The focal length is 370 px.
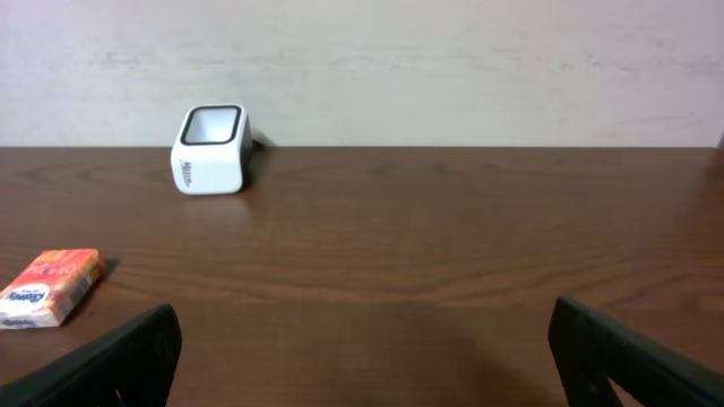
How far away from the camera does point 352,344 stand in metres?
0.28

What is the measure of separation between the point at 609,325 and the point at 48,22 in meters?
0.74

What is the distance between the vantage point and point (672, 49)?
521mm

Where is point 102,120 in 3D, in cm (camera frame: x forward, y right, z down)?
(60.8, -42.9, -13.7)

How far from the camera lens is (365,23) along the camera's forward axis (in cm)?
51.8

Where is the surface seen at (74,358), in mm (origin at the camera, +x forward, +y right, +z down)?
(68, -54, 30)

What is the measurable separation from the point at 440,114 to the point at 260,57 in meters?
0.29

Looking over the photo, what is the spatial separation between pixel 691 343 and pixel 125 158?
2.376 feet

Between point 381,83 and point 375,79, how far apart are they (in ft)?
0.04

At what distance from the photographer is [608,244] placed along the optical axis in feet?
1.23

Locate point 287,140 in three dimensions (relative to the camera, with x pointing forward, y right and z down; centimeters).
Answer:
(61.3, -11.8, -10.2)

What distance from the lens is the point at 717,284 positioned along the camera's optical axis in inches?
12.74

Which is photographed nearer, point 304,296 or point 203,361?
point 203,361

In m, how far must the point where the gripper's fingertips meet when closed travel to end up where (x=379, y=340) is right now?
0.20

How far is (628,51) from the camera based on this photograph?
52.5cm

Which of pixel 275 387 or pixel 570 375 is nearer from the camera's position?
pixel 570 375

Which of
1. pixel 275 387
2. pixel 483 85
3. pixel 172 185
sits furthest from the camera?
pixel 483 85

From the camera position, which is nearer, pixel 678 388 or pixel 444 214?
pixel 678 388

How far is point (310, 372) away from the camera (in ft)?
0.86

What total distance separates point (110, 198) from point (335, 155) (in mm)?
315

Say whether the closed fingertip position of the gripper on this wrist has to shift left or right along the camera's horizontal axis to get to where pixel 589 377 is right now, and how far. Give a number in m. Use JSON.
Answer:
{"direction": "right", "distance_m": 0.052}

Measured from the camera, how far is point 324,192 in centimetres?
48.1

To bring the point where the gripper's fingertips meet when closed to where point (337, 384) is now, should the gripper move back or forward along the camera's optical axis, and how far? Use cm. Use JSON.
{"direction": "forward", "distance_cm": 15.7}

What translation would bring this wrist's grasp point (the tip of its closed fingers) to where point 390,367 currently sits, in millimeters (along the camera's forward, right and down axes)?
(168, 23, 84)

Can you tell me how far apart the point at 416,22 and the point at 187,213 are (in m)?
0.40

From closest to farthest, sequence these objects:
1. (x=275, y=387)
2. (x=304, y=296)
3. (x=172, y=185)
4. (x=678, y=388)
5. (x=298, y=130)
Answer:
(x=678, y=388) < (x=275, y=387) < (x=304, y=296) < (x=172, y=185) < (x=298, y=130)

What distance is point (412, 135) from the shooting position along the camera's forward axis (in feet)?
1.97
